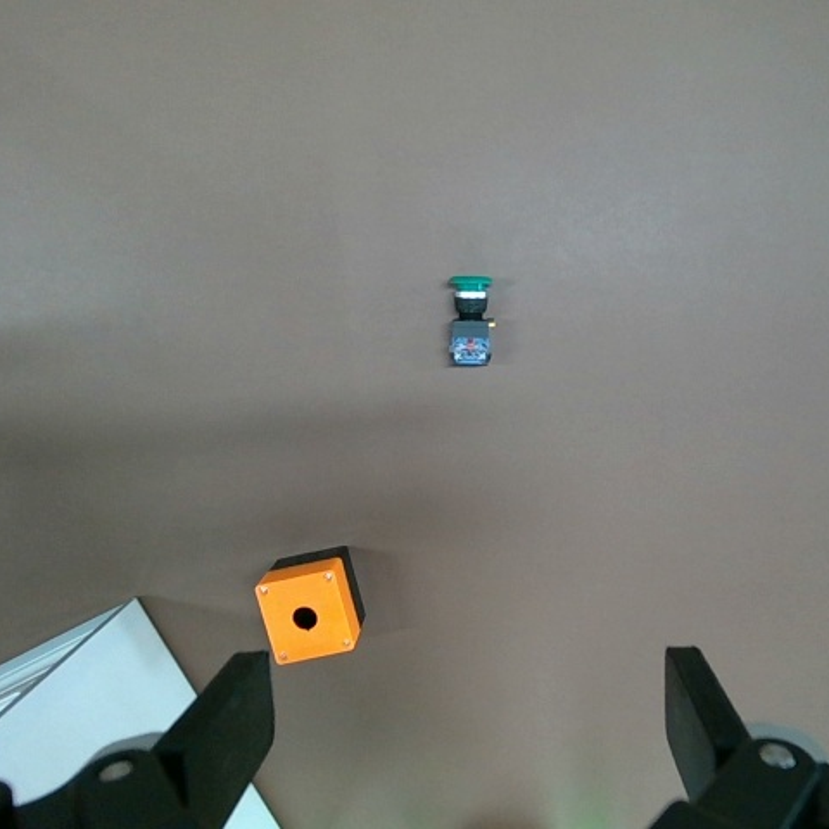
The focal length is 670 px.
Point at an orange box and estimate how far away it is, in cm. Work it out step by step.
Location: (311, 605)
Endpoints: (297, 554), (324, 654)
Span in the image = sqrt((324 - 297)**2 + (654 - 554)**2) = 104 px
Actual span ~ 9.7 cm
Distance = focal length * actual span / span in the image = 670 * 9.7 / 104 = 62.5 cm
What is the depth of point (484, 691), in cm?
67.9
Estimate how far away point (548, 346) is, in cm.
61.8
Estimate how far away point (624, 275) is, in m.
0.61
